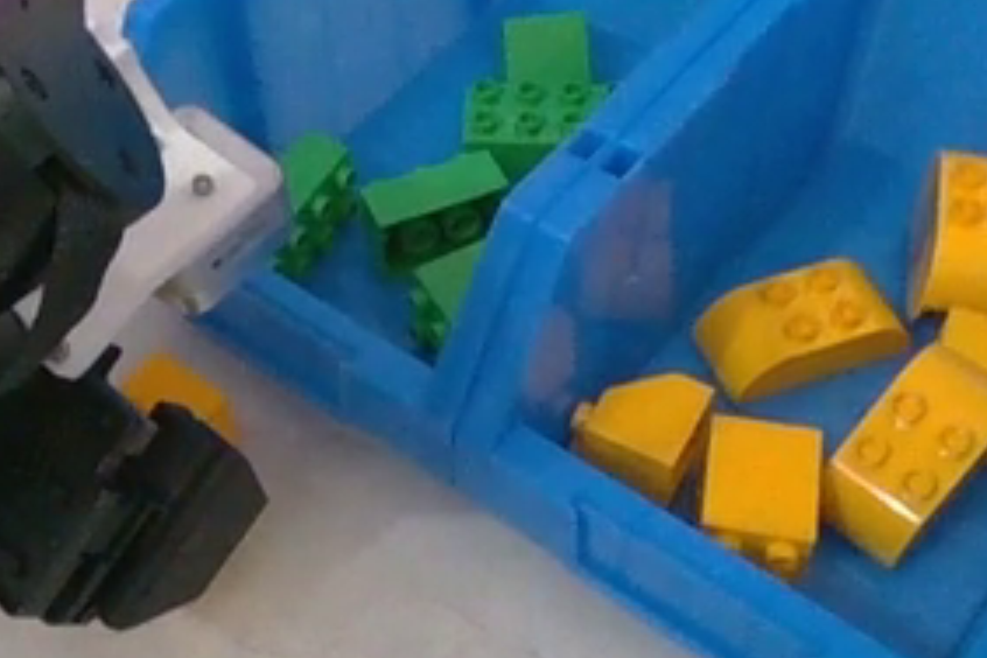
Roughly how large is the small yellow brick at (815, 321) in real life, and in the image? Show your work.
Physical span ≈ 5.8 cm
Edges: (709, 356), (882, 300)
Apparent span = sqrt((882 - 709)^2 + (356 - 300)^2) = 182 px
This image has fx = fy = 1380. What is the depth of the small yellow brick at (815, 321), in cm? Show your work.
Distance from the camera = focal length * physical span / apparent span = 1380 * 5.8 / 182 = 44.0 cm
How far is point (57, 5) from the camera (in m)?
0.264
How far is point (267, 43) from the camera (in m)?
0.467
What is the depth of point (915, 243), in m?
0.472
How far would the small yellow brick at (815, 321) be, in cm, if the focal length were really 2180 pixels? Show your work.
Distance from the camera = focal length * physical span / apparent span = 2180 * 5.8 / 182 = 69.5 cm
